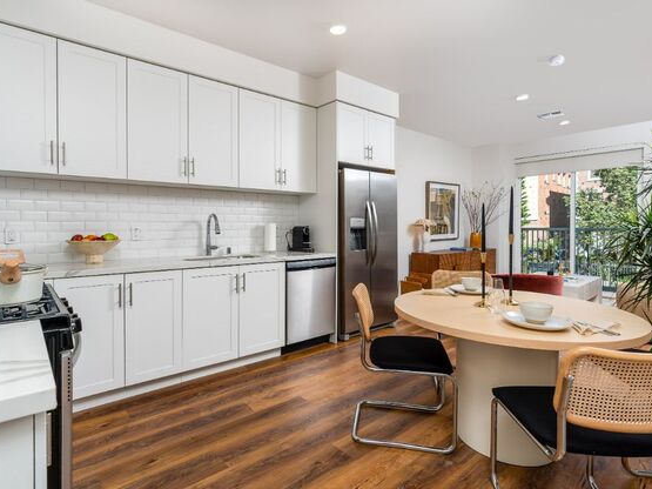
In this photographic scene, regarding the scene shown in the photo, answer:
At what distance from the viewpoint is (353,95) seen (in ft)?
12.6

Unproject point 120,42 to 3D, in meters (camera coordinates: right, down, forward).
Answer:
(-1.44, -1.41, 2.68)

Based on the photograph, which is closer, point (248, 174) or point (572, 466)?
point (572, 466)

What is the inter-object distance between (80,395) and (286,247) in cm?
221

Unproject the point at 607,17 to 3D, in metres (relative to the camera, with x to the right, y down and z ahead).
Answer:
(1.95, -1.58, 2.73)

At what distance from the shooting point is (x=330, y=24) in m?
2.83

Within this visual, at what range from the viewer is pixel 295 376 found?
9.78ft

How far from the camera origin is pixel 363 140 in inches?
157

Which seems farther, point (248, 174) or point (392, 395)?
point (248, 174)

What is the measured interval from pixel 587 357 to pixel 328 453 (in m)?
1.32

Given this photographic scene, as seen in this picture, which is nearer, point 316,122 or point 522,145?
point 316,122

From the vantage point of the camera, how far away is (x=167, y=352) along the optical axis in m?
2.70

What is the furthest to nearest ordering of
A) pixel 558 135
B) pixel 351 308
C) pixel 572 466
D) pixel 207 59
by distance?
pixel 558 135
pixel 351 308
pixel 207 59
pixel 572 466

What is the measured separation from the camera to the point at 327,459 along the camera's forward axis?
1.93m

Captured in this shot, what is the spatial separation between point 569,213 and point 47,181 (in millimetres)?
6716

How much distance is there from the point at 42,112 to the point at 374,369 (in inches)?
101

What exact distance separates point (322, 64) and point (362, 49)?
0.44m

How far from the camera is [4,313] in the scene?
1.19m

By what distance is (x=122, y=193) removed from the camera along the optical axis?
303 cm

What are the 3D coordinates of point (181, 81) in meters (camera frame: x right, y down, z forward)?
(-1.13, -1.27, 3.00)

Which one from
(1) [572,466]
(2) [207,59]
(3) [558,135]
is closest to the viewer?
(1) [572,466]

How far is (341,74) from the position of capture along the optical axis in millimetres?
3701

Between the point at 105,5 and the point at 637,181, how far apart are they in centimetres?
581
